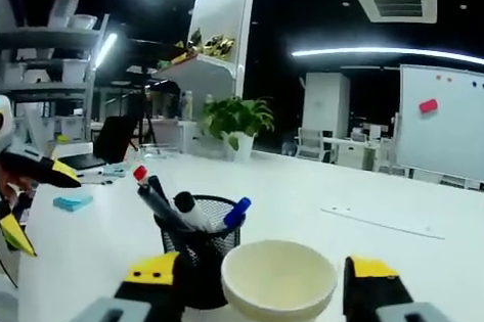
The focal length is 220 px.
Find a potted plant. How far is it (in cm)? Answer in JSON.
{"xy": [232, 119], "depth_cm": 92.5}
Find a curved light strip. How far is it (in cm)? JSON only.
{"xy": [321, 51], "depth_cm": 392.1}
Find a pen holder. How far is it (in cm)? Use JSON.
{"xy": [203, 250], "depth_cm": 16.0}
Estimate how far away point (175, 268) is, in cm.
8.3
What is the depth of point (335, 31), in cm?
307.3
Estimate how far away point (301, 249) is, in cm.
14.7
